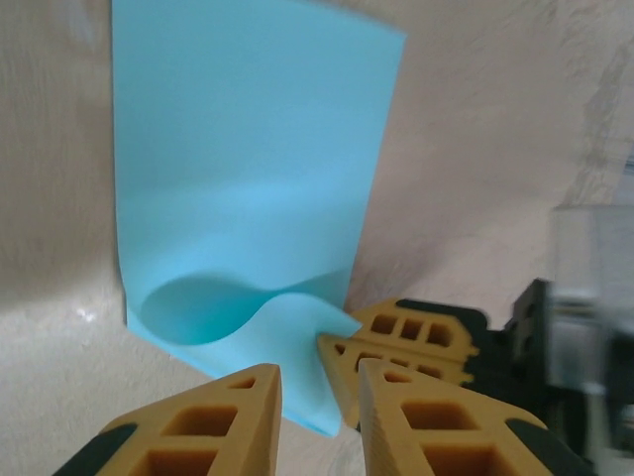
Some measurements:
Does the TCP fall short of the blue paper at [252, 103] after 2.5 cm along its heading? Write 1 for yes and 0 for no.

1

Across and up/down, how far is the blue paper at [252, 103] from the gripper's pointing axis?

left: 2.0 cm / up: 5.6 cm

